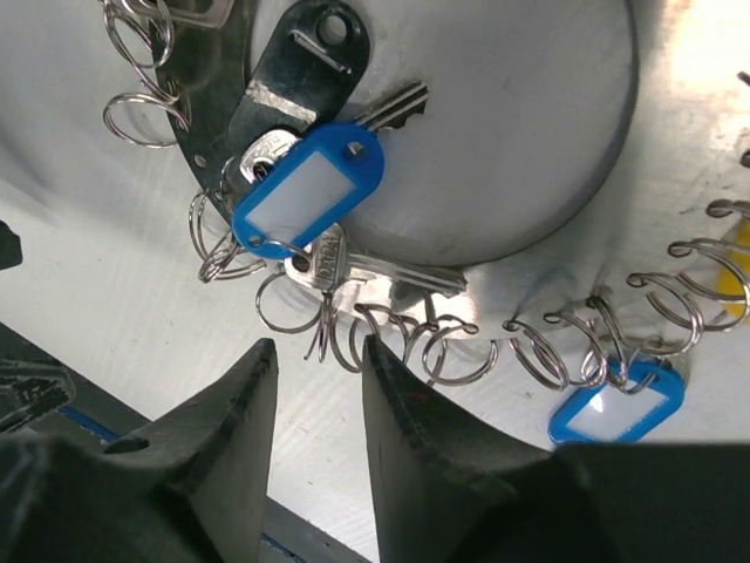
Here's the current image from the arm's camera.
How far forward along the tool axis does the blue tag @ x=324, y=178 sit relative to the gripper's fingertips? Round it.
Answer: 2 cm
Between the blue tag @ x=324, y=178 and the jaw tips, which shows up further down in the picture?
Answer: the jaw tips
